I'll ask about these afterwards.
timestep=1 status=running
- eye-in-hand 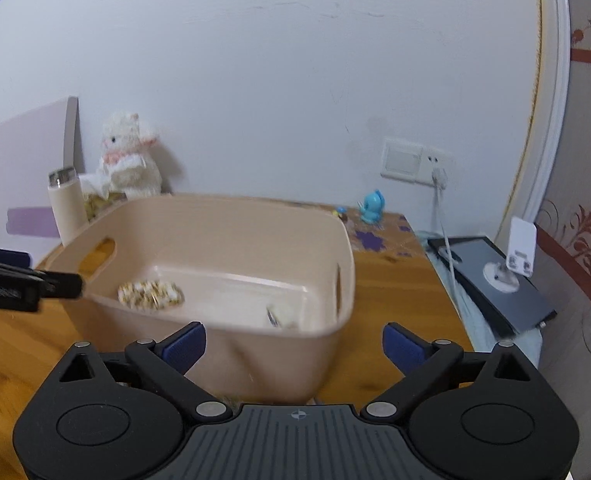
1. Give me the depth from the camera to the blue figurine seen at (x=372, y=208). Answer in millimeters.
~598 mm
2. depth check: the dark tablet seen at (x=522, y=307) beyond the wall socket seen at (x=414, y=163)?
no
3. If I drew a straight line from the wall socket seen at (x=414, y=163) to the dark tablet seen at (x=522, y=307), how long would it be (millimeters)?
~407 mm
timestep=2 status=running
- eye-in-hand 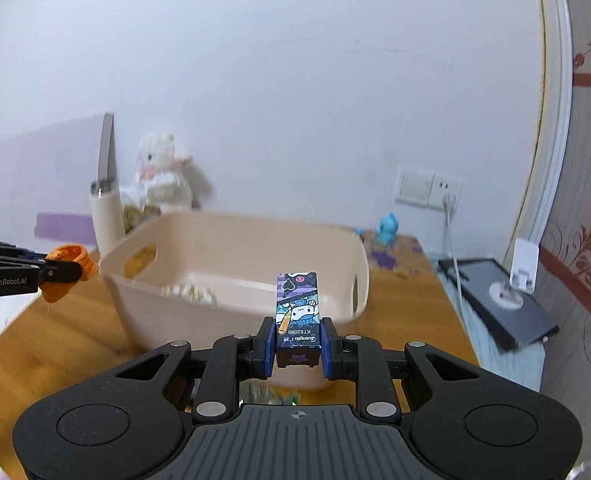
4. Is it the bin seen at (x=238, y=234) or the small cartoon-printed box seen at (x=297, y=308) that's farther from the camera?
the bin
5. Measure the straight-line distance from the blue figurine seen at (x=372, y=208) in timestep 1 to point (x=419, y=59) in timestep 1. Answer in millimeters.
~362 mm
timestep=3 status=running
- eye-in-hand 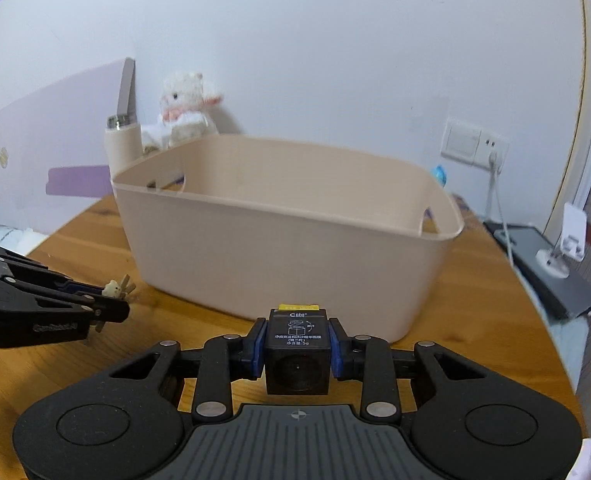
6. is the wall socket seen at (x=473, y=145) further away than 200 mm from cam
yes
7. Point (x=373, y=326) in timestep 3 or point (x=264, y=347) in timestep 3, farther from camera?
point (x=373, y=326) in timestep 3
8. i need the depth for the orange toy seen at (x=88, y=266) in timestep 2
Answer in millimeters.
~226 mm
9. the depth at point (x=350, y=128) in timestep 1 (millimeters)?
~596 mm
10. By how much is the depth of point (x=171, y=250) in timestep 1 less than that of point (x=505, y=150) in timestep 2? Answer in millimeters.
194 mm
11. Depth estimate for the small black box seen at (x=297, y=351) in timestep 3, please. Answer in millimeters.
~109 mm
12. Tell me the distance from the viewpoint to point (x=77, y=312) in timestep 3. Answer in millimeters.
~126 mm
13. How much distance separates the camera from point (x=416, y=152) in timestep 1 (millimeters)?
~609 mm
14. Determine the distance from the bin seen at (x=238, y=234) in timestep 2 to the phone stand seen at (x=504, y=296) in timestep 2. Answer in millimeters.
~605 mm
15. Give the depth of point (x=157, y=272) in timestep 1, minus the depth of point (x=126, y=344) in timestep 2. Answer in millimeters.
85 mm
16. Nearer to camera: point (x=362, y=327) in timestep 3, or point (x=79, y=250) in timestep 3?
point (x=362, y=327) in timestep 3
